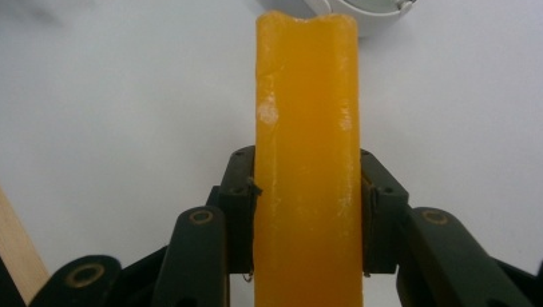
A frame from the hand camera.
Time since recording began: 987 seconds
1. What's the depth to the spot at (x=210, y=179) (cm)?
around 21.1 cm
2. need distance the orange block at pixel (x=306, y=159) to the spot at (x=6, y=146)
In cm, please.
around 24.0 cm
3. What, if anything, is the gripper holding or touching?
The gripper is holding a long, orange bar-shaped object between its fingers.
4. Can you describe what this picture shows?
A black two-fingered gripper holds a long orange bar above a pale surface, with part of a white and grey round object at the top edge and something light brown at the left edge.
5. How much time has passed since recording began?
987 seconds
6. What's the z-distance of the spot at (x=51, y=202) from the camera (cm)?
around 20.3 cm
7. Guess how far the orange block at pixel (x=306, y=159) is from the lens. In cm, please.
around 8.1 cm
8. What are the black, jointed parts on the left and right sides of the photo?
They are the fingers of a gripper.
